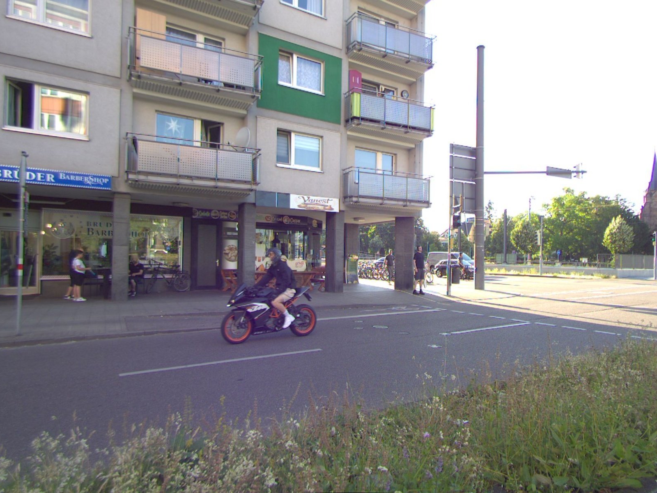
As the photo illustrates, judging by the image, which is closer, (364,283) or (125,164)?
(125,164)

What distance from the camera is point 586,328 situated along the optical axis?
318 inches

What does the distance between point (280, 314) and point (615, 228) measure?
5864 centimetres

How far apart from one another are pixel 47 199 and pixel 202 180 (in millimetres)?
4754

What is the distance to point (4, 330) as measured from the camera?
7895 mm

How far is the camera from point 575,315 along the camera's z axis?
32.5 ft

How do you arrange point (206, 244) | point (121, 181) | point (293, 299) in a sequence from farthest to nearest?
point (206, 244), point (121, 181), point (293, 299)

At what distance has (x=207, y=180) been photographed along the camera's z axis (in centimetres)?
1250

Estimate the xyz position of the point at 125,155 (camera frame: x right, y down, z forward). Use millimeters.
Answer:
(-5932, -2571, 12269)

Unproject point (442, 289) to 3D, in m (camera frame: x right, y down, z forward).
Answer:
(4.84, 1.76, 16.77)

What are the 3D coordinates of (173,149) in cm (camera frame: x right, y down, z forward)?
(-449, -272, 1211)

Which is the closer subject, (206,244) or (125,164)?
(125,164)

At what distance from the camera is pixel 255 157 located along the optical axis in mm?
13251

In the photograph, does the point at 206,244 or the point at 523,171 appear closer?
the point at 206,244

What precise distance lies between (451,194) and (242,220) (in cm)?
837

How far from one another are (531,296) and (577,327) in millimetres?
7148

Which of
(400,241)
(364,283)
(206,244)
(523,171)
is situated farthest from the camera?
(523,171)

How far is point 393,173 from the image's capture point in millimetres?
15855

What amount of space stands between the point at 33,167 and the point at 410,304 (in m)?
11.1

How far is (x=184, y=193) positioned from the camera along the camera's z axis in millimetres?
13029

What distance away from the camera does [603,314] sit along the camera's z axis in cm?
1006

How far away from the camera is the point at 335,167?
15562mm

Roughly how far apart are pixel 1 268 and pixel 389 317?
1342 centimetres
